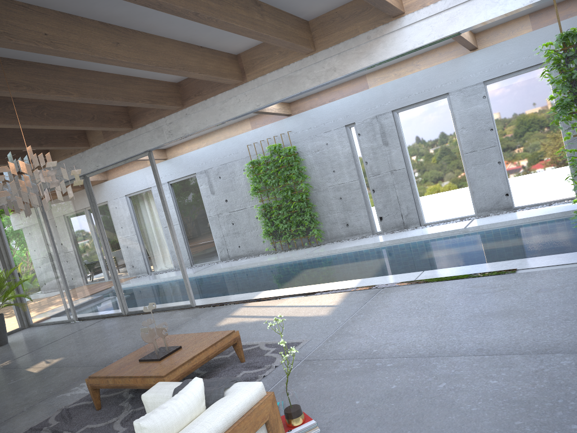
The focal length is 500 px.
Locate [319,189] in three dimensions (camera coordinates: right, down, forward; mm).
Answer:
(721, -617, 11516)

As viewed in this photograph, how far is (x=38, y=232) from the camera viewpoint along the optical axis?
10311 mm

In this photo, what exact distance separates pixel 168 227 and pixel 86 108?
7.45ft

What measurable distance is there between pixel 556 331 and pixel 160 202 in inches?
248

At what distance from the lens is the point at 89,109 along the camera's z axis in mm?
7555

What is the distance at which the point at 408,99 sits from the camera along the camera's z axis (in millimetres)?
10057

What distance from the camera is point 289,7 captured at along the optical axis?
5.69 metres

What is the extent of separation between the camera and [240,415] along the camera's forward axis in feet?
9.44

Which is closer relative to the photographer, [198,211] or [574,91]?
[574,91]

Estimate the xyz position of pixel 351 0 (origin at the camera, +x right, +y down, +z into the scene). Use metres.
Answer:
(0.75, -2.54, 5.88)

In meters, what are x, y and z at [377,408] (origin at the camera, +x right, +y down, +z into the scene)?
(0.61, 1.32, 3.43)

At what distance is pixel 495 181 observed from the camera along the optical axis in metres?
9.52

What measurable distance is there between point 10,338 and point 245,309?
6.01m

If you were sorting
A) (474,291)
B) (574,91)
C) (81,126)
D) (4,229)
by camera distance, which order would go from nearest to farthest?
(574,91) → (474,291) → (81,126) → (4,229)

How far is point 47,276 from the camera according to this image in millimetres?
10463

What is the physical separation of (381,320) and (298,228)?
662 centimetres

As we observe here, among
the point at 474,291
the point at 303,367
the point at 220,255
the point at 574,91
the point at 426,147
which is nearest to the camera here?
the point at 303,367

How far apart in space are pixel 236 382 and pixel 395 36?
170 inches

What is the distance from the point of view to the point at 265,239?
12348mm

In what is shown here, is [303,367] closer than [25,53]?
Yes

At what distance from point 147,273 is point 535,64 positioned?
7.80 meters

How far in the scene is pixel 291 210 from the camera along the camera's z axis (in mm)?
11726

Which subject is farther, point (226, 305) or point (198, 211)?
point (198, 211)
